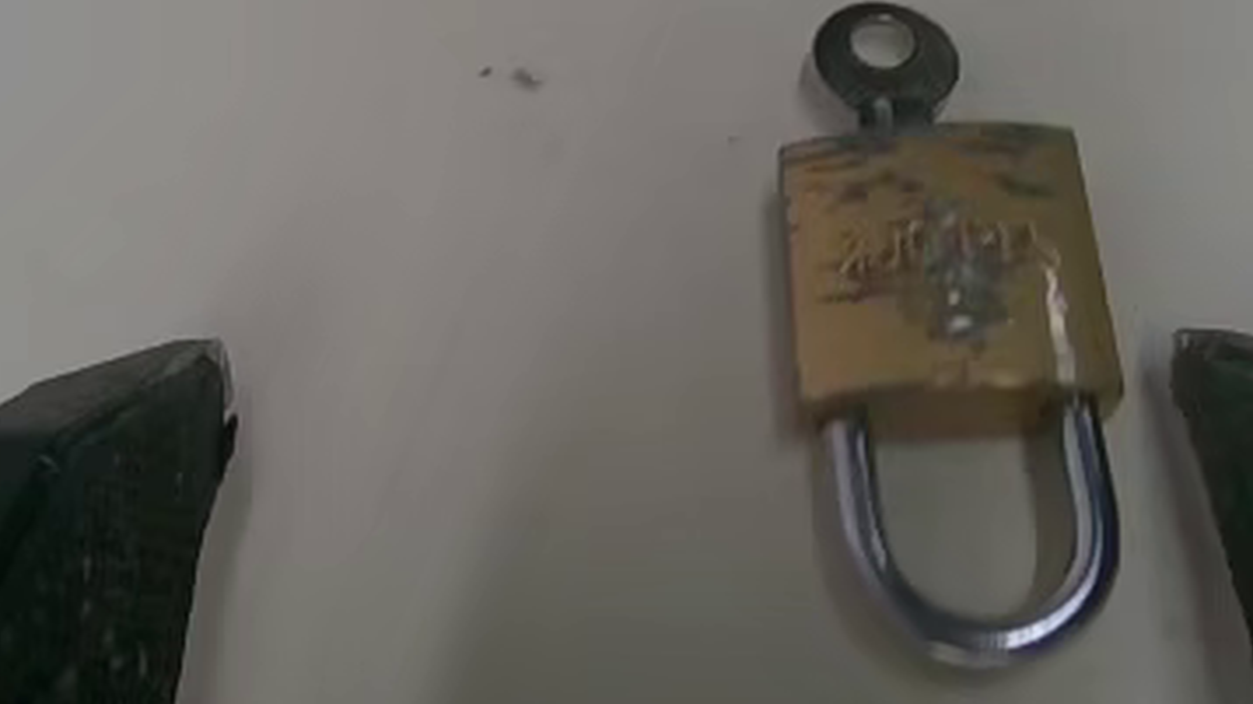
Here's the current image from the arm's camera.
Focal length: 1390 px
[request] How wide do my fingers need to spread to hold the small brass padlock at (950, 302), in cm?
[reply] Maybe 2.2cm.
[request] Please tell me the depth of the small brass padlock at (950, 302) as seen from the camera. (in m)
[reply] The small brass padlock at (950, 302) sits about 0.099m away.
